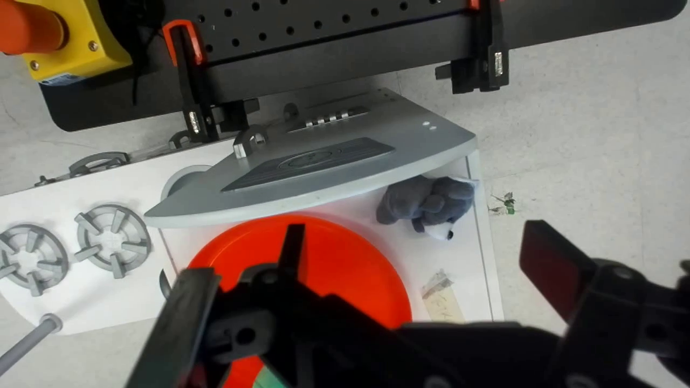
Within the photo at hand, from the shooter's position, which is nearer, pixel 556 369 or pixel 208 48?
pixel 556 369

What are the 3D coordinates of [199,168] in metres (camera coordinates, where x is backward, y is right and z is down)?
(-0.689, -0.252, -0.043)

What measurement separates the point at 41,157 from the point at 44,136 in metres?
0.065

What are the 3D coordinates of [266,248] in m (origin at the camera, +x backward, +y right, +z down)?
(-0.301, -0.059, 0.042)

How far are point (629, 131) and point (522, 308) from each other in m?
0.594

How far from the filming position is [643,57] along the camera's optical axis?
1.007 metres

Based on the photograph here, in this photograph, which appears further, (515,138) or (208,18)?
(515,138)

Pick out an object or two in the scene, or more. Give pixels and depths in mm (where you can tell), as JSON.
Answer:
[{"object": "upright grey panel", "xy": [323, 157]}, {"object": "grey bear", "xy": [418, 201], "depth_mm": 254}]

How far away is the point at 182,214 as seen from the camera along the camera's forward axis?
0.266 m

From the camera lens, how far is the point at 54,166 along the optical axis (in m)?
1.160

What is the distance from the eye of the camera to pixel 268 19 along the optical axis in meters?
0.353

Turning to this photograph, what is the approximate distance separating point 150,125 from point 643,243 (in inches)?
57.98

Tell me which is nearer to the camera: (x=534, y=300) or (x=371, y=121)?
(x=371, y=121)

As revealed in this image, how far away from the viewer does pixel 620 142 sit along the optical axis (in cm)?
107.8

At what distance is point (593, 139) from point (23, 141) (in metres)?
1.601

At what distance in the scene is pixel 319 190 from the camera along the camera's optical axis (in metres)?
0.239

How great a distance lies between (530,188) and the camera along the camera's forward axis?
1.123m

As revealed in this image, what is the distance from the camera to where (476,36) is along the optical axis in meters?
0.355
